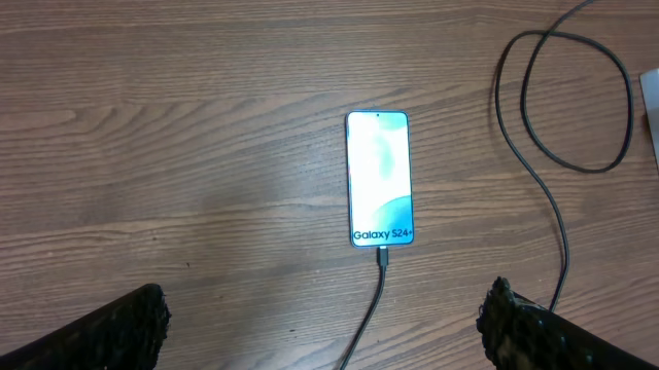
From the end effector fingertips to the phone at (376, 127) it is 32.5 cm.
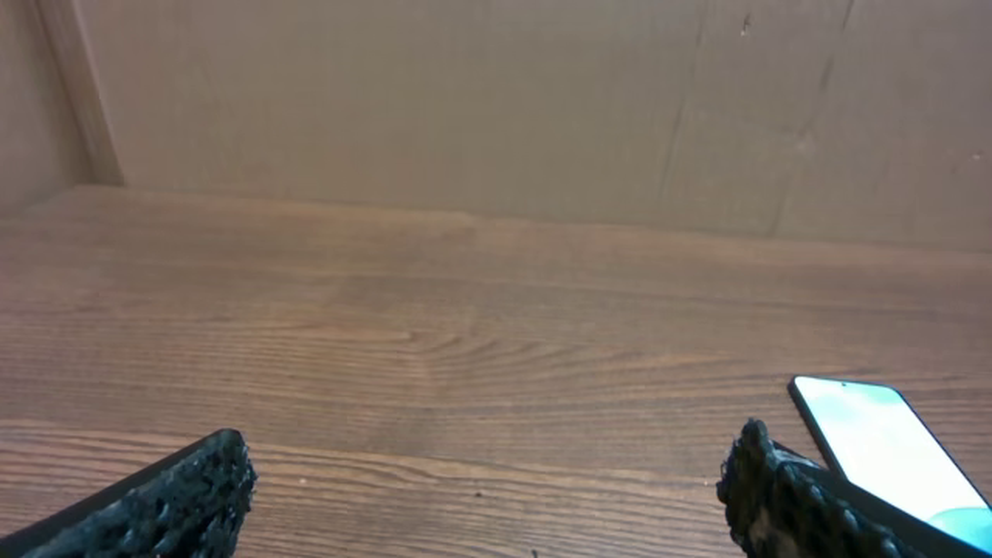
From the end effector fingertips to the phone at (884, 450) it is 33.7 cm.
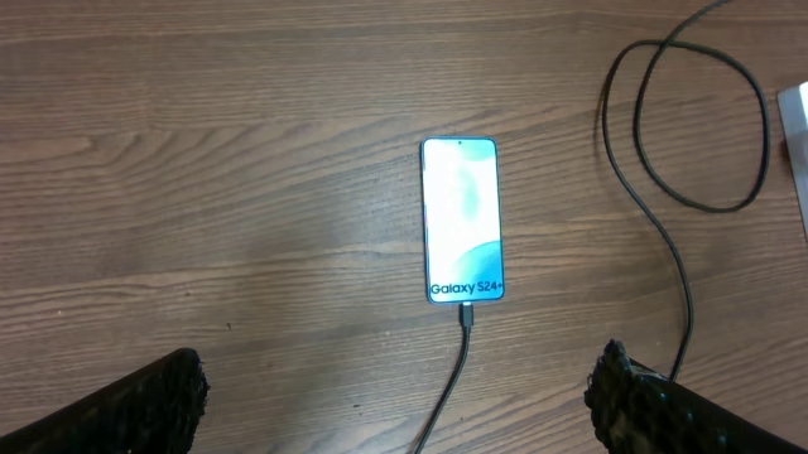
From the end effector fingertips to the phone at (458, 158) it is 32.7 cm.
